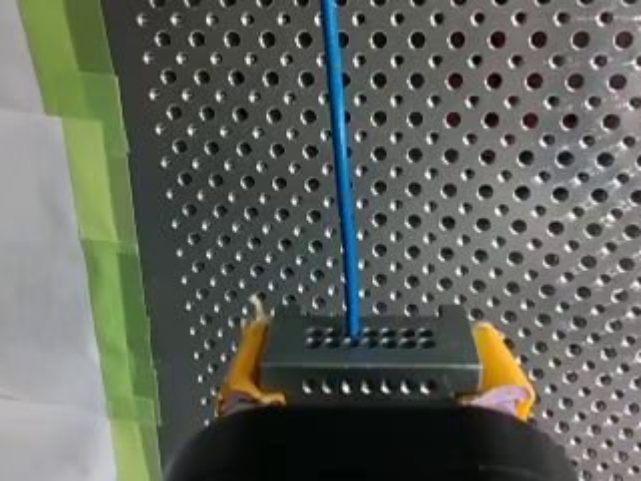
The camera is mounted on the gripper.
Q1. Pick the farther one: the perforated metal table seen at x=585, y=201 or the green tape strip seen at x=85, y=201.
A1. green tape strip

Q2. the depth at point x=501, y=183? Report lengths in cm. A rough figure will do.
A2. 33

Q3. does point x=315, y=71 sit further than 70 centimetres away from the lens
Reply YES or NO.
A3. NO.

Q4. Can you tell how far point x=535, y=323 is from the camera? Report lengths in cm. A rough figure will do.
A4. 36

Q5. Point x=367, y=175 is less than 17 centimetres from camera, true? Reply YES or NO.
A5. NO.

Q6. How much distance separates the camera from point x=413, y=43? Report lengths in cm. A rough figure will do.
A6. 31

